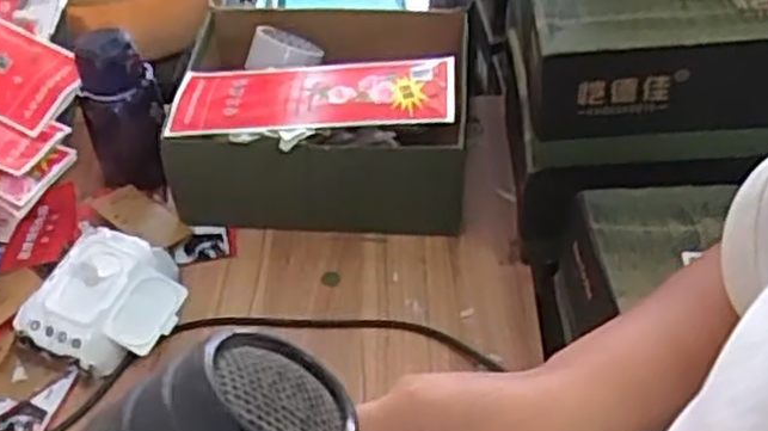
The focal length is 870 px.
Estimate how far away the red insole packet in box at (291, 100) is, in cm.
92.7
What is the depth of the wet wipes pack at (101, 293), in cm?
87.9
